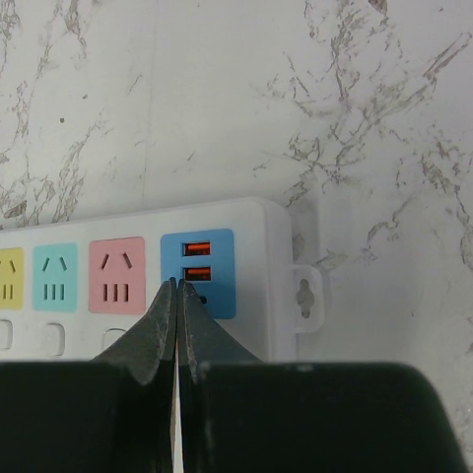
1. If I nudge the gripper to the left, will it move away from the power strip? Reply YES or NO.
NO
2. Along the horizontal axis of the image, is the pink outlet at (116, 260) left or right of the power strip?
Right
